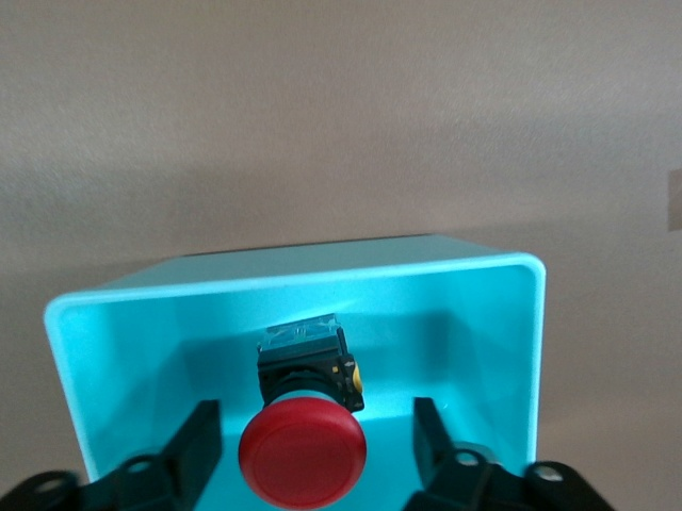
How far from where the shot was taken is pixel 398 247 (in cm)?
15.6

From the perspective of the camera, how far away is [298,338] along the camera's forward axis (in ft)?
0.536

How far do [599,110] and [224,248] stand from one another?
0.577ft

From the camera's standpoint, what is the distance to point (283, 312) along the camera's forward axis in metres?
0.190

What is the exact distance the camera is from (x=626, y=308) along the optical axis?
8.05 inches

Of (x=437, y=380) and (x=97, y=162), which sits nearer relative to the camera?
(x=97, y=162)

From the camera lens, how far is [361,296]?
0.626ft

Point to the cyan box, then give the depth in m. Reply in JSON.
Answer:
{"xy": [496, 319], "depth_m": 0.149}

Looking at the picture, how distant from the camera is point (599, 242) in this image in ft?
0.640

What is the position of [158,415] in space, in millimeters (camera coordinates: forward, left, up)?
(164, 74, -62)

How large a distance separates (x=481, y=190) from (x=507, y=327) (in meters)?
0.070

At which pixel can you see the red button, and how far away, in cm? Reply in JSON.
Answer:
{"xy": [305, 451], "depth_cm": 11.7}

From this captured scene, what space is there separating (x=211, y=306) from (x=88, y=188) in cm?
7.1

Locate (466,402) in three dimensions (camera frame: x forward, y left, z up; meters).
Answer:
(0.186, -0.055, -0.064)

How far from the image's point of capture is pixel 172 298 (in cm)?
18.4

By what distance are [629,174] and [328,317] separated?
15.3cm

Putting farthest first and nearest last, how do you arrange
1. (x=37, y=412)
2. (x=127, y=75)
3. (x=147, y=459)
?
(x=37, y=412) → (x=127, y=75) → (x=147, y=459)

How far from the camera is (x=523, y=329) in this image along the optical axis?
0.131m

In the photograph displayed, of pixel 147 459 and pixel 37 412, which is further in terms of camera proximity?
pixel 37 412
